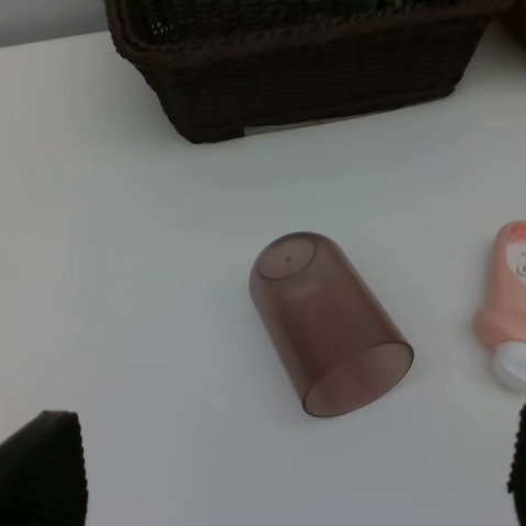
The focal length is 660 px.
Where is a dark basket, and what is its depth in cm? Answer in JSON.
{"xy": [322, 65], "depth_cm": 45.8}
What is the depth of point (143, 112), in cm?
52.8
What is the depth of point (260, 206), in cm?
46.0
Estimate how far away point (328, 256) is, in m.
0.364
